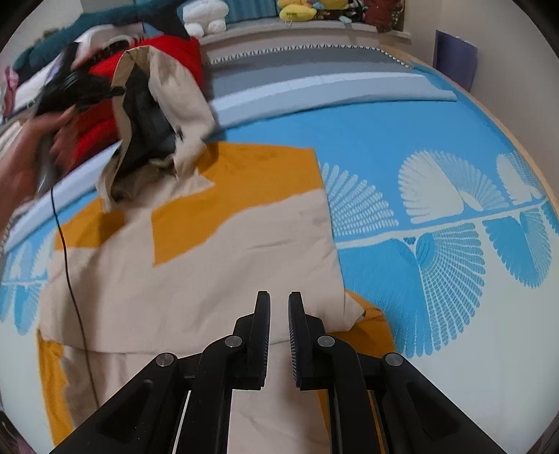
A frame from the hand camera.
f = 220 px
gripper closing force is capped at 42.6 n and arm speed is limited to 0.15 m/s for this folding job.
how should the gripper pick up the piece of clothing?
pinch a fold of the fabric near an edge and lift slowly so it doesn't bunch up or drag.

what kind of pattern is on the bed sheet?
it has fan-like shapes made of fine radiating lines, in white and blue.

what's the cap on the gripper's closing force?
the closing force is capped at 42.6 n.

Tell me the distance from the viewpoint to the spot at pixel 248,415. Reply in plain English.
Somewhere near 0.163 meters.

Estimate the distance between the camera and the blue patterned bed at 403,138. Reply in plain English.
Roughly 0.365 meters.

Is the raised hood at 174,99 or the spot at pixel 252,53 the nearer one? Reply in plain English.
Looks like the raised hood at 174,99.

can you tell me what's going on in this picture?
a beige and mustard hooded garment is spread out on a bed with a black gripper in front of it, while a hand holds up a dark device with a cable on the left and soft toys sit at the back.

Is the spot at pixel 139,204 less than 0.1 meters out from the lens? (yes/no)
No.

